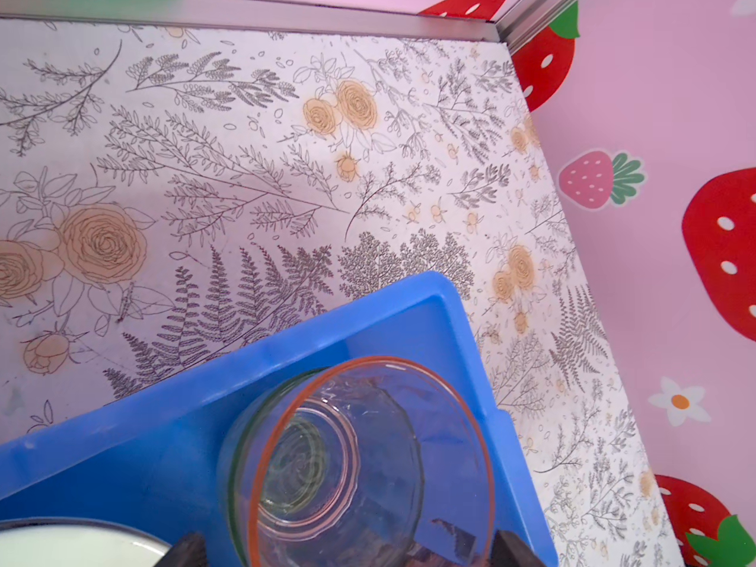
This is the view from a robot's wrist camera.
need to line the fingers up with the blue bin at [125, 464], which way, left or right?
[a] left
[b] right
a
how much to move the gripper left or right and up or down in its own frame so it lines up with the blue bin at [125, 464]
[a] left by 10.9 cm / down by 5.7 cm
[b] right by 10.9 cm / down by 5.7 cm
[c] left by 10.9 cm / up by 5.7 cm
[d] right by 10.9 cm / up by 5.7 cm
a
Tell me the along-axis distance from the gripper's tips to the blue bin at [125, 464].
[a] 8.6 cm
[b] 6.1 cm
a
